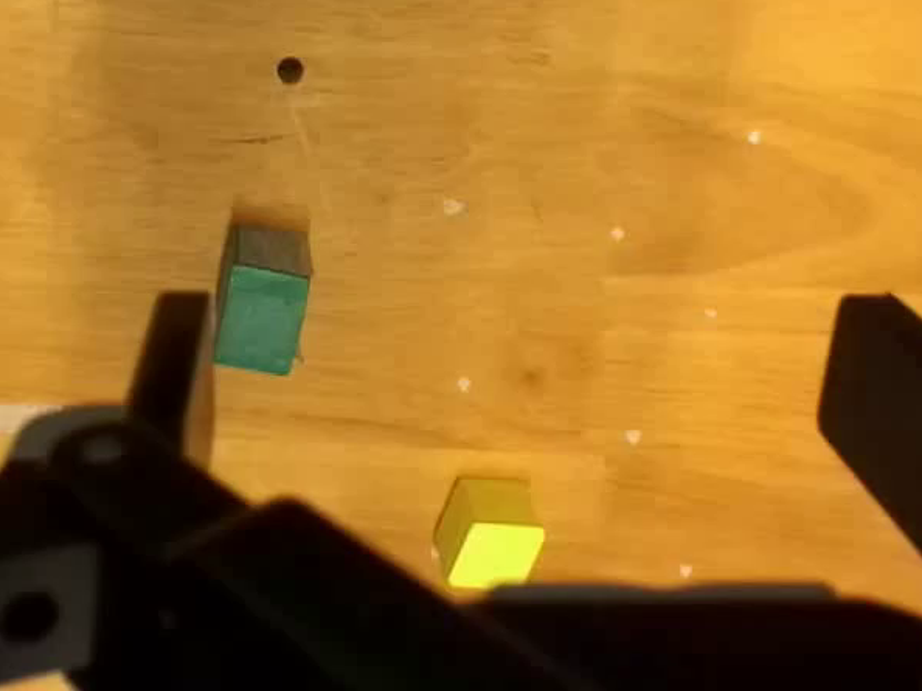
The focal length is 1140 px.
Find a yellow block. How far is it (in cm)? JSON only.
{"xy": [488, 525], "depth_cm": 42.7}
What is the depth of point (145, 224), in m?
0.406
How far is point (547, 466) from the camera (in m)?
0.445
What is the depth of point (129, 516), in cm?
10.3
